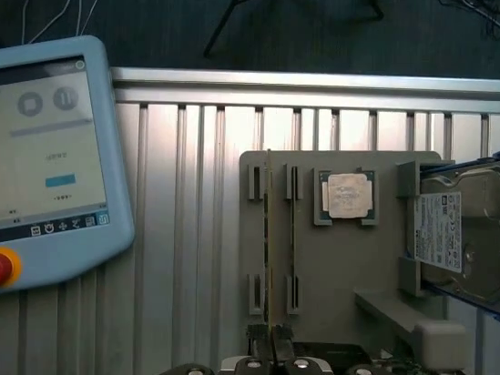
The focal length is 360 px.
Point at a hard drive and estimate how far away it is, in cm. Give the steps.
Pixel: (474, 217)
Edge pixels: (475, 162), (475, 305)
Size in pixels = 305 - 162 = 143 px
Real size ~ 10.3 cm
Distance = focal length * real size / size in pixels = 360 * 10.3 / 143 = 25.9 cm
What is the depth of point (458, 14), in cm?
122.2
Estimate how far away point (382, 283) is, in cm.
36.5
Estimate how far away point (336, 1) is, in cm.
121.1
